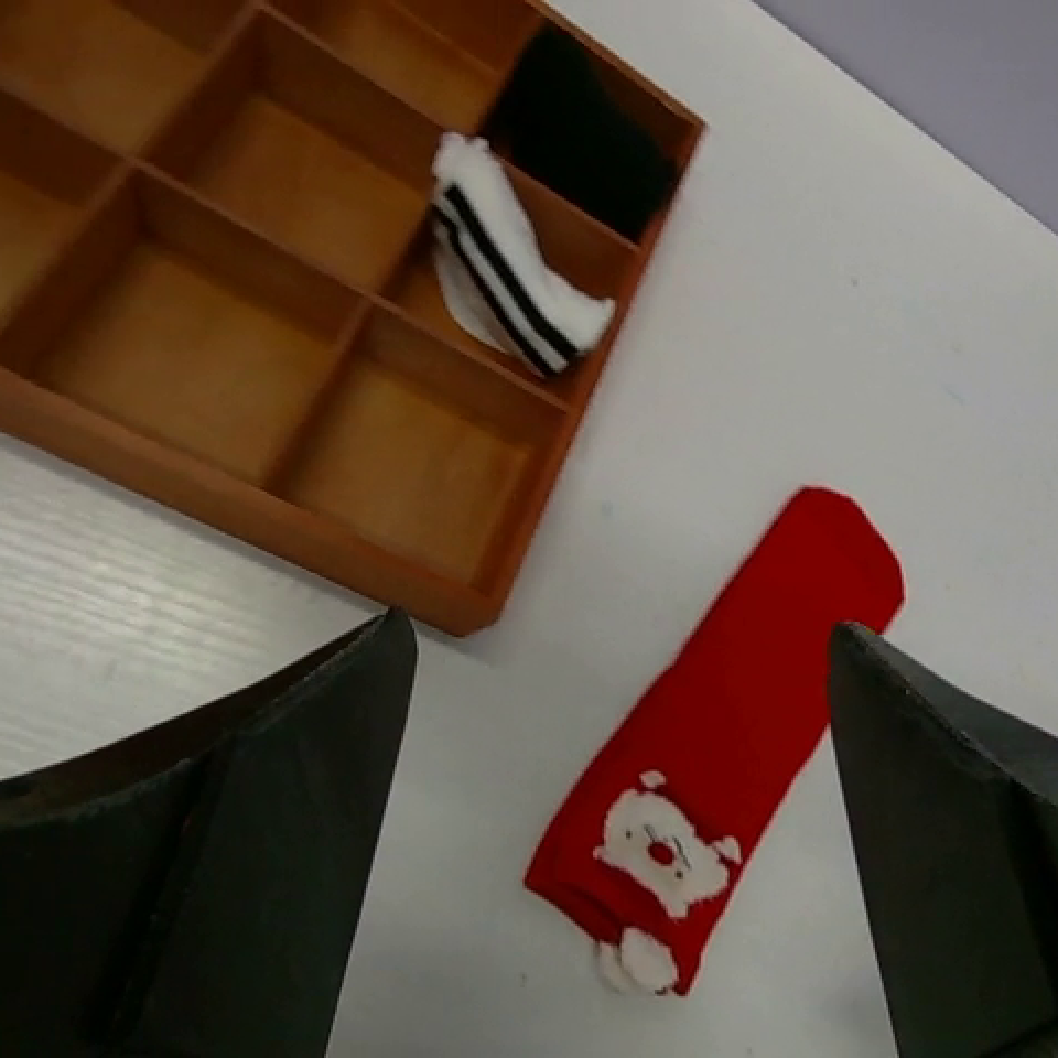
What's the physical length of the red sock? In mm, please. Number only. 241
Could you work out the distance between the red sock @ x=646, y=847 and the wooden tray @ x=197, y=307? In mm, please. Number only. 272
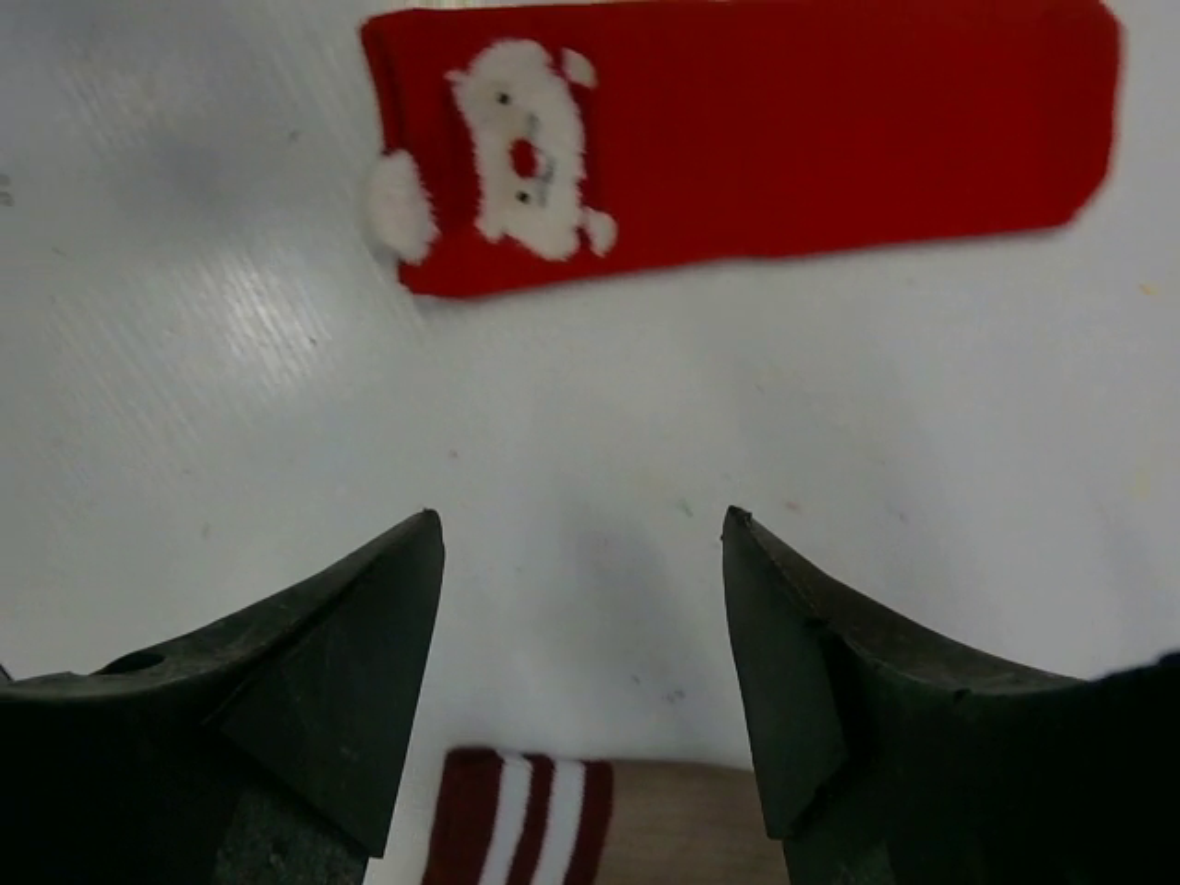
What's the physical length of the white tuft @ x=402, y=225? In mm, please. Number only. 31
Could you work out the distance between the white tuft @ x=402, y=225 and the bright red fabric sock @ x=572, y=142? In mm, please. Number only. 57
